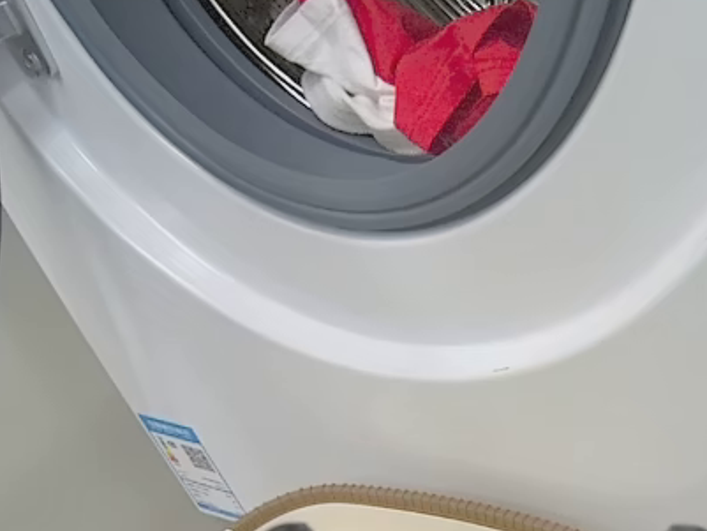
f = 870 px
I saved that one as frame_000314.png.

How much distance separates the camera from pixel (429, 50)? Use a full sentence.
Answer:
Pixel (429, 50) lies at roughly 467 mm from the camera.
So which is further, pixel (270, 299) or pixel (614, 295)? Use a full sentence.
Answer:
Comparing how far pixel (270, 299) and pixel (614, 295) are from the camera, the farther is pixel (270, 299).
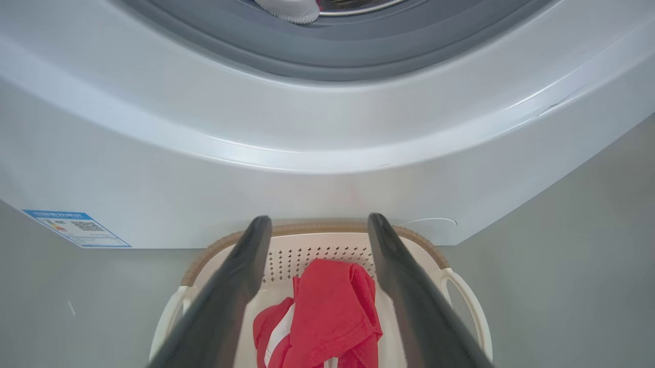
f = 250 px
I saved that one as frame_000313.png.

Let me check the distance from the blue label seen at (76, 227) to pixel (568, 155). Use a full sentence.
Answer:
Between the blue label seen at (76, 227) and pixel (568, 155), the distance is 518 mm.
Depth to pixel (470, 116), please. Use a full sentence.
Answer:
Along the camera's viewing axis, pixel (470, 116) is 197 mm out.
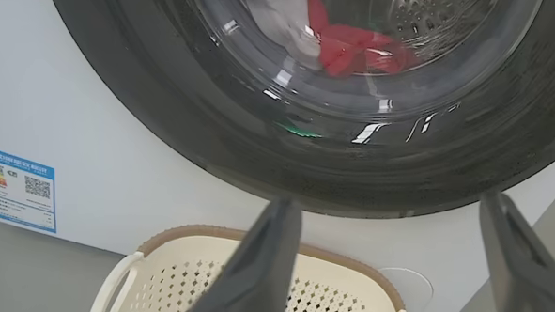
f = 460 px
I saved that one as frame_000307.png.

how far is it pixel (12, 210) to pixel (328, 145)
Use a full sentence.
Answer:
Measured point to point, pixel (12, 210) and pixel (328, 145) are 359 mm apart.
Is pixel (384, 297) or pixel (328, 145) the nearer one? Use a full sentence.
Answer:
Measured from the camera, the closer of pixel (384, 297) and pixel (328, 145) is pixel (328, 145).
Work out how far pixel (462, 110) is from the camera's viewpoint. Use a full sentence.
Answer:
Pixel (462, 110) appears at a camera distance of 413 mm.
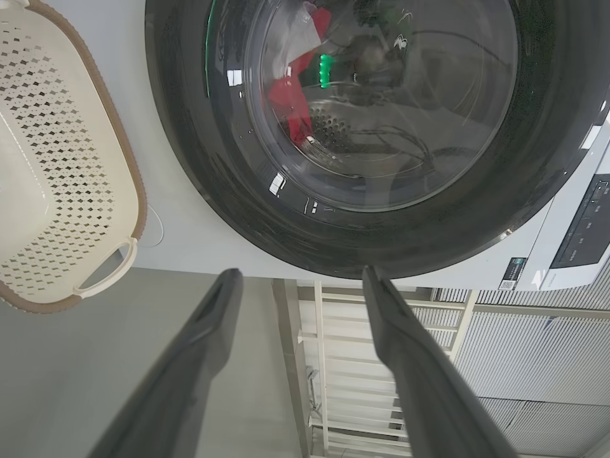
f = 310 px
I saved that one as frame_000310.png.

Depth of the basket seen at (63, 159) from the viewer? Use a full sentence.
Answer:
From the viewpoint of this photo, the basket seen at (63, 159) is 437 mm away.
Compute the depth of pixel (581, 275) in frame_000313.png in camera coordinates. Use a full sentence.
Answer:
The picture puts pixel (581, 275) in frame_000313.png at a depth of 534 mm.
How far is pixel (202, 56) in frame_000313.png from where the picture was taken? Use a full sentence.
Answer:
The distance from the camera to pixel (202, 56) in frame_000313.png is 168 mm.
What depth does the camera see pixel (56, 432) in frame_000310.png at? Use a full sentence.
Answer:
Pixel (56, 432) in frame_000310.png is at a depth of 491 mm.
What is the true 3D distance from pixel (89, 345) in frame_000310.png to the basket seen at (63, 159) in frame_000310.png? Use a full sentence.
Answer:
The actual distance between pixel (89, 345) in frame_000310.png and the basket seen at (63, 159) in frame_000310.png is close to 337 mm.
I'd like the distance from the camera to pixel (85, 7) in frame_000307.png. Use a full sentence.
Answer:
Pixel (85, 7) in frame_000307.png has a depth from the camera of 398 mm.
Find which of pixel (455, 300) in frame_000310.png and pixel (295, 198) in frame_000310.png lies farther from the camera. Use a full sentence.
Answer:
Of the two, pixel (455, 300) in frame_000310.png and pixel (295, 198) in frame_000310.png, the farther is pixel (455, 300) in frame_000310.png.
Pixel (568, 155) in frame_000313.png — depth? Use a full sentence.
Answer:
The camera's distance to pixel (568, 155) in frame_000313.png comes out to 208 mm.
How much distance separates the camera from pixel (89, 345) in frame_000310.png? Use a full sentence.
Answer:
Looking through the camera, pixel (89, 345) in frame_000310.png is about 555 mm away.
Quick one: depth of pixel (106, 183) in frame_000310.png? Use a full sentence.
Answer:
The camera's distance to pixel (106, 183) in frame_000310.png comes out to 450 mm.
